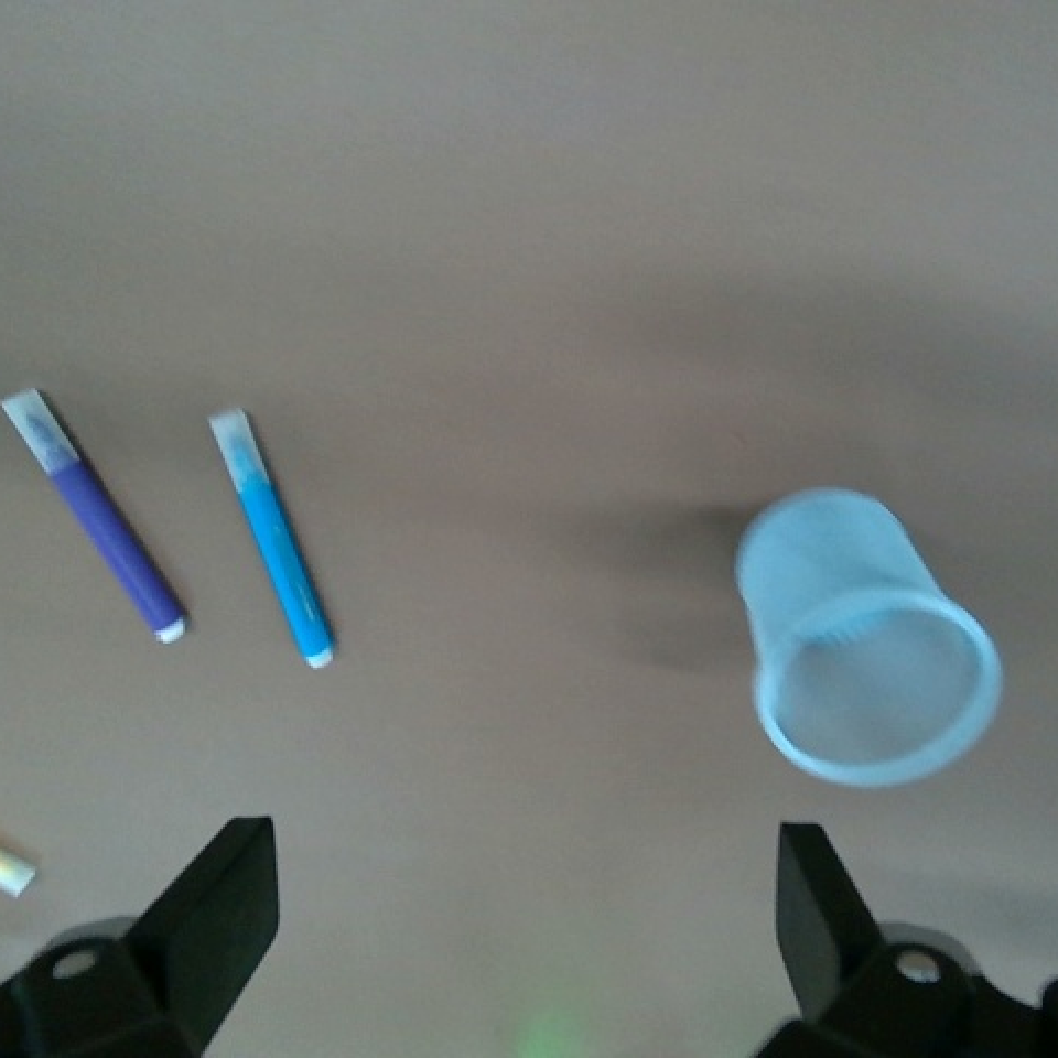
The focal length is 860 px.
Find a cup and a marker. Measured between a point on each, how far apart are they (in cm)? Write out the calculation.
Cup: at (876, 673), depth: about 39.3 cm
Marker: at (27, 408), depth: about 37.7 cm
Difference across the image: about 40.1 cm
Depth difference = 39.3 - 37.7 = 1.6 cm
Distance = sqrt(difference across the image^2 + depth difference^2) = sqrt(40.1^2 + 1.6^2) = 40.1 cm
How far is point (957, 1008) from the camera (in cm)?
9.8
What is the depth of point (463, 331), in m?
0.364
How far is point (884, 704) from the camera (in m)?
0.374
